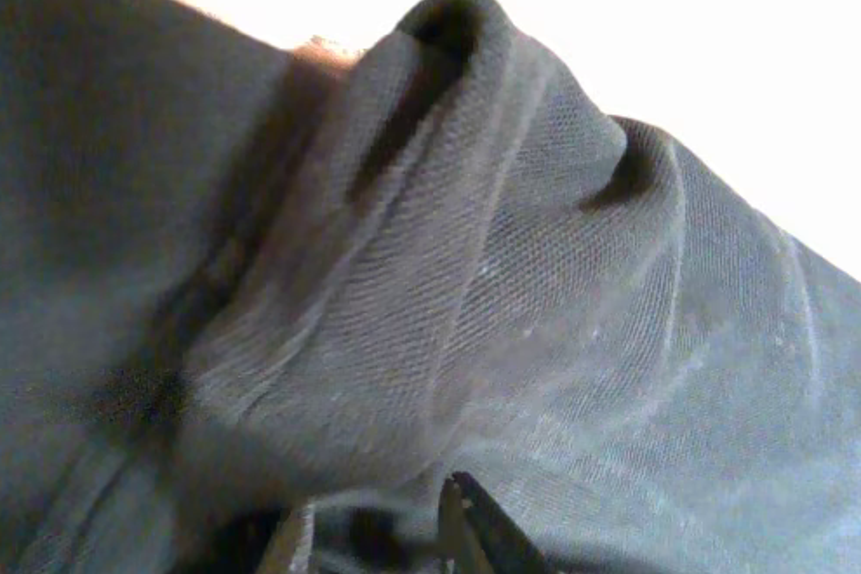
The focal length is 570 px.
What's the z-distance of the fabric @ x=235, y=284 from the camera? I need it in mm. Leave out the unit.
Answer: 91
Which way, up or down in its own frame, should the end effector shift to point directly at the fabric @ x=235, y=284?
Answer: up
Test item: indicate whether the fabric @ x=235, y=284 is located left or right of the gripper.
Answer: left
